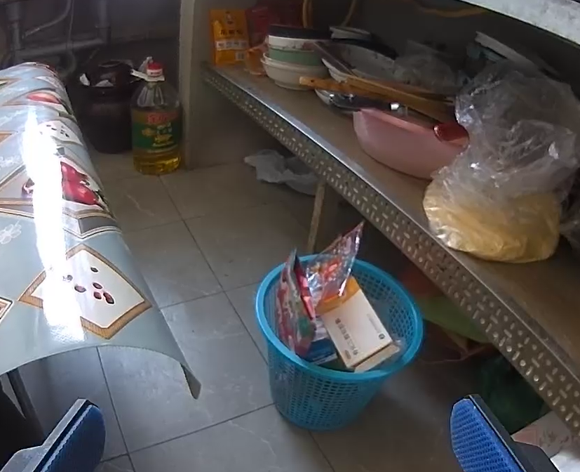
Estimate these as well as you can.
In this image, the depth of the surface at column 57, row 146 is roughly 15.7 in.
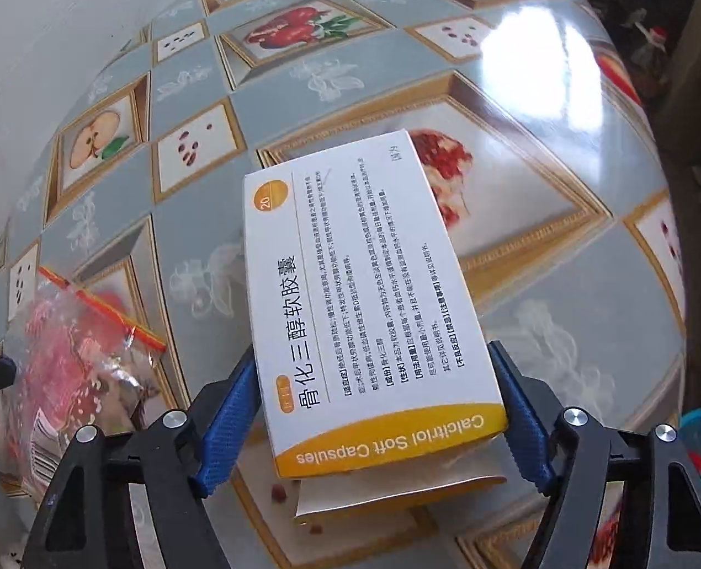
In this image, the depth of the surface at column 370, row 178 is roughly 4.4 in.
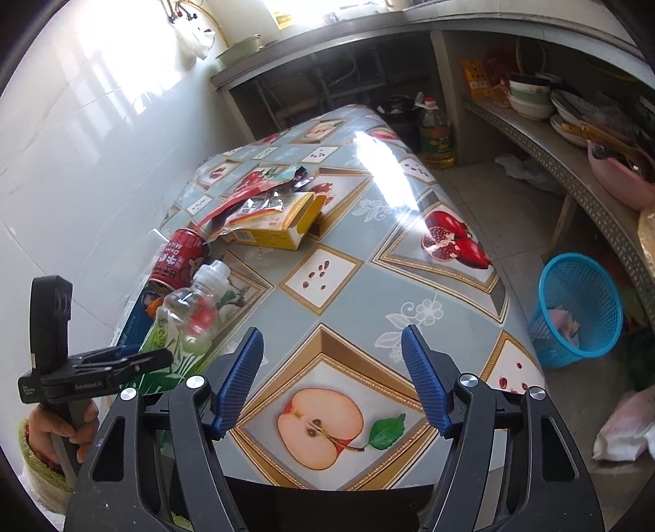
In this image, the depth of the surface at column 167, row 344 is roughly 7.7 in.
